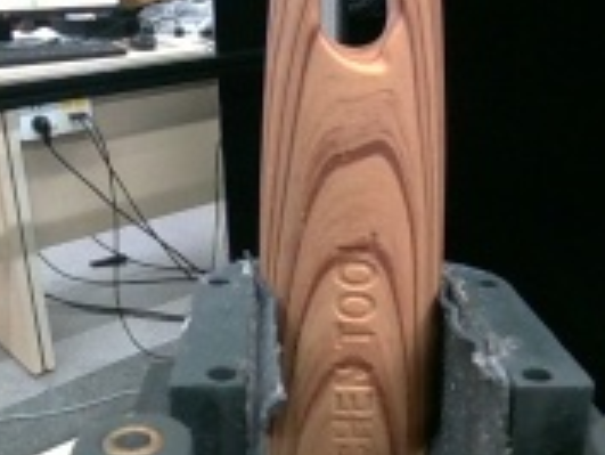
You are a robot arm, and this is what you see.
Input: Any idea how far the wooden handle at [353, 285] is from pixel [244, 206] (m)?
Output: 1.30 m
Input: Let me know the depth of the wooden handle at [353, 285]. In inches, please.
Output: 4 in
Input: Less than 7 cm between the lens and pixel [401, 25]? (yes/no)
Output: no
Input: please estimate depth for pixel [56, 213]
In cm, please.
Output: 164 cm
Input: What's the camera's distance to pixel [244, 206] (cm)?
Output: 139 cm
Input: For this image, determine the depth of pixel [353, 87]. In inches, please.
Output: 4 in
